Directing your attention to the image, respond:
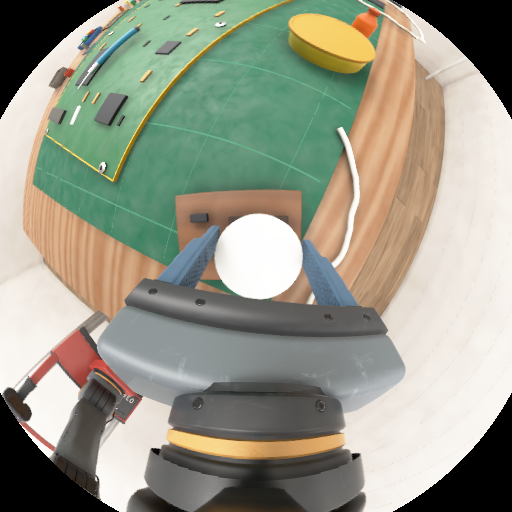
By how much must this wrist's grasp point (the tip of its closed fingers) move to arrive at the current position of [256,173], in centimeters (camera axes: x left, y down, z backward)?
(0.5, -12.0, -6.2)

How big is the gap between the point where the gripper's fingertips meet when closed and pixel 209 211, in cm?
8.6

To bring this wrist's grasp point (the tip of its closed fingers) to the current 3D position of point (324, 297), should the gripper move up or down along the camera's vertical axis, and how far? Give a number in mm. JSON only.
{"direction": "down", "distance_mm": 48}

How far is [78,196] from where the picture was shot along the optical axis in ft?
0.880

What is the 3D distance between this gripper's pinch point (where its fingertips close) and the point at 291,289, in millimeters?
168

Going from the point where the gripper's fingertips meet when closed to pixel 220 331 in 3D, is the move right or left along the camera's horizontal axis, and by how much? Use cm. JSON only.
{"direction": "left", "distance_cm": 1.9}

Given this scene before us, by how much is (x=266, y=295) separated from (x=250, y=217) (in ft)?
0.309

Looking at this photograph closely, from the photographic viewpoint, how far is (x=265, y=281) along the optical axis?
202 mm

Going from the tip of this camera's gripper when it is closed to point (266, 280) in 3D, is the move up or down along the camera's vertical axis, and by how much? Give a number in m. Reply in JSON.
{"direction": "down", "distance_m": 0.046}

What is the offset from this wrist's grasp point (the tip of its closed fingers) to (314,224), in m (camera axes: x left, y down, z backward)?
(-0.100, -0.040, -0.094)

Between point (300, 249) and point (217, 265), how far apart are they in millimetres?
96

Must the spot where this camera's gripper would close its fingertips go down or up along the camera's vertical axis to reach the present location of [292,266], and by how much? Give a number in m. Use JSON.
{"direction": "down", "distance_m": 0.029}

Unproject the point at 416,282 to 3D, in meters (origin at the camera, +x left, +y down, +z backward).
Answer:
(-1.322, 0.218, -0.998)

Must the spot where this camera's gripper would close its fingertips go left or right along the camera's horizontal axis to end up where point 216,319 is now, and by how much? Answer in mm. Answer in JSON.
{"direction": "left", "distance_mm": 21}

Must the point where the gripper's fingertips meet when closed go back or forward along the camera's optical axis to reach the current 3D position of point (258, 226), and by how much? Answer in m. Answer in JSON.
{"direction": "back", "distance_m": 0.023}

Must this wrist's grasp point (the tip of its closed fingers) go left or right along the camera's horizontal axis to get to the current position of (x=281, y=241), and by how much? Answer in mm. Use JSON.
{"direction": "right", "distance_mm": 22}

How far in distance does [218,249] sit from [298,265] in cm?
9.3

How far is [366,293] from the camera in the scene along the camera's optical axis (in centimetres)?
118.4

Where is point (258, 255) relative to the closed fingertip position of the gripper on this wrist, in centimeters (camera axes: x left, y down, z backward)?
(0.3, 1.7, 1.4)

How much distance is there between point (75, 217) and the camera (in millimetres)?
292
